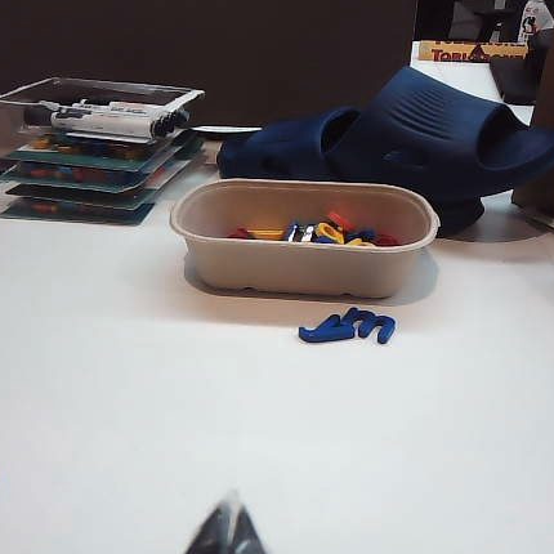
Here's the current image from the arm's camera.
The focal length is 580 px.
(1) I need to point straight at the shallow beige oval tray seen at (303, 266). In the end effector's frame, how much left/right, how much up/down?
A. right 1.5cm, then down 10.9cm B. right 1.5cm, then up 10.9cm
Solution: A
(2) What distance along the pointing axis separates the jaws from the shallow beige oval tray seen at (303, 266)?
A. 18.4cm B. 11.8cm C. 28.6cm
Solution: C
